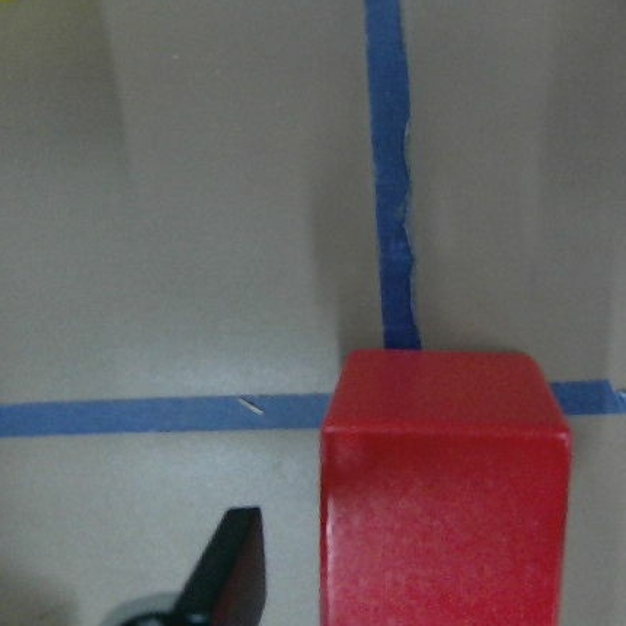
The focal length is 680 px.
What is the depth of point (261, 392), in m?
0.184
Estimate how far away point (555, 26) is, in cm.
16.0
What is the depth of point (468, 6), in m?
0.160
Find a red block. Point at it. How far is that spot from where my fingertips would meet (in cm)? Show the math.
Where the fingertips would meet: at (458, 522), depth ≈ 16.0 cm
Red block: at (444, 444), depth ≈ 13.0 cm
Forward = object depth - fingertip depth = 13.0 - 16.0 = -3.0 cm
Right of the fingertips ≈ -0.5 cm
Down from the fingertips ≈ -2.6 cm
Distance = √(forward² + right² + down²) = √((-3.0)² + (-0.5)² + (-2.6)²) = 4.0 cm
